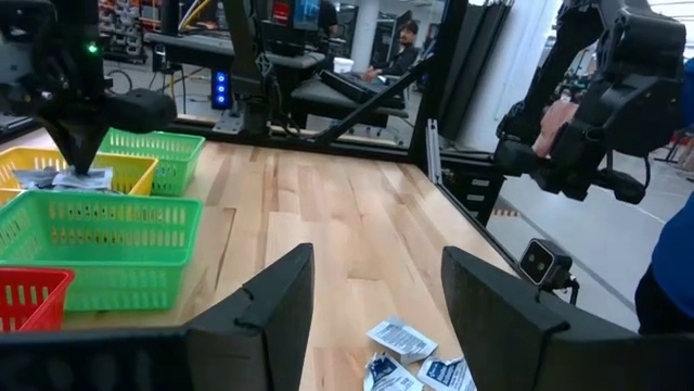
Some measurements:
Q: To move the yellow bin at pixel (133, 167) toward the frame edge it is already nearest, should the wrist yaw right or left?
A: right
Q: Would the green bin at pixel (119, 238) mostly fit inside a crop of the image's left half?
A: yes
